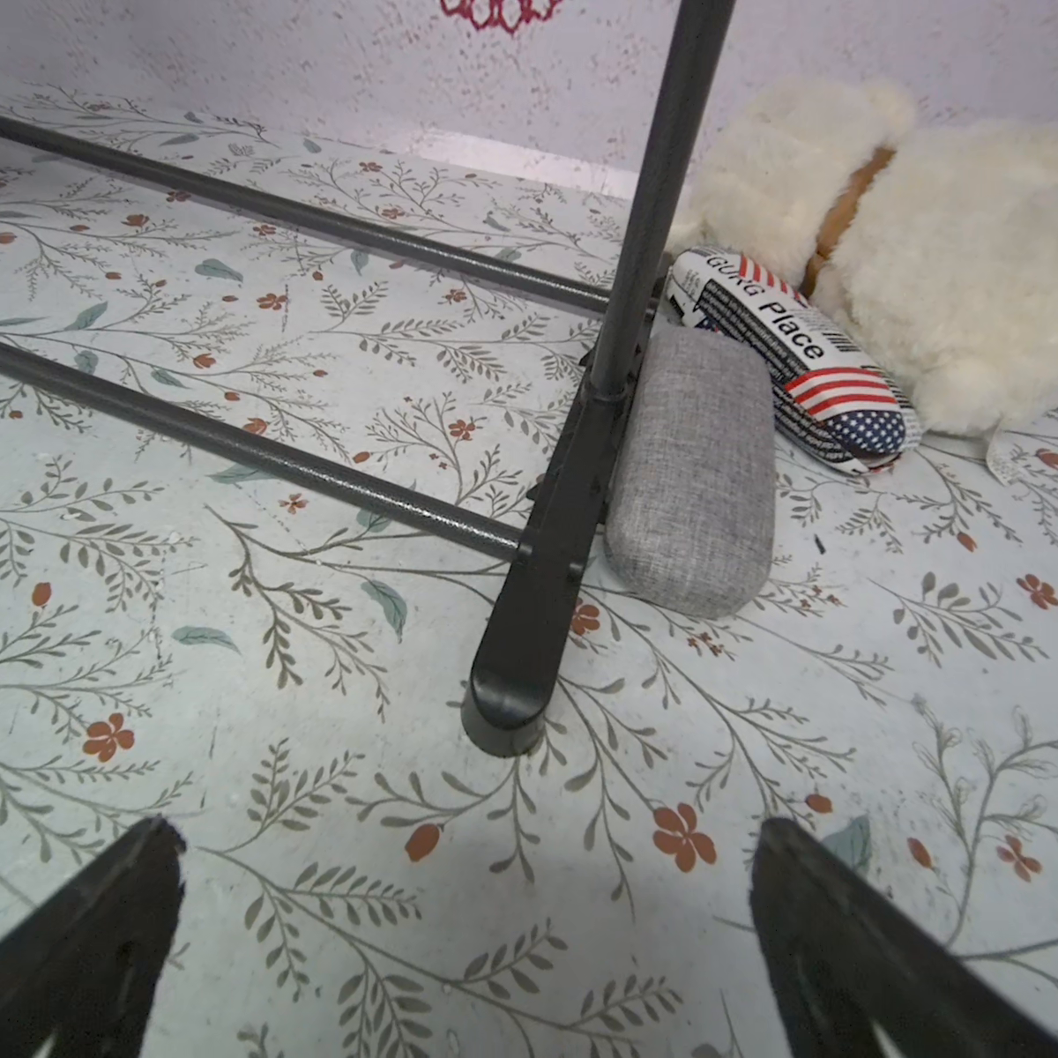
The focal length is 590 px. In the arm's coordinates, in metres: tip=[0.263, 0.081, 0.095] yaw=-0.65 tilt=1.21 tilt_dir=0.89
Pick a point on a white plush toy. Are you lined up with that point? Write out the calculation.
White plush toy: pixel (980, 244)
Where the gripper would land if lowered vertically: (444, 955)
Error right in the picture ≈ 0.237 m
Error up in the picture ≈ 0.244 m
Picture right, in the arm's axes = (cos(yaw), sin(yaw)) = (cos(-0.65), sin(-0.65)) = (0.796, -0.605)
Picture up, in the arm's axes = (-sin(yaw), cos(yaw)) = (0.605, 0.796)
Move = error right × picture right + error up × picture up = 0.237 × (0.796, -0.605) + 0.244 × (0.605, 0.796) = (0.336, 0.051) m
New position = tip + move = (0.263, 0.081) + (0.336, 0.051) = (0.599, 0.132) m
Length of the move = √(0.336² + 0.051²) = 0.340 m
Lined up (within 0.02 m)? 0.340 ≥ 0.02, so no
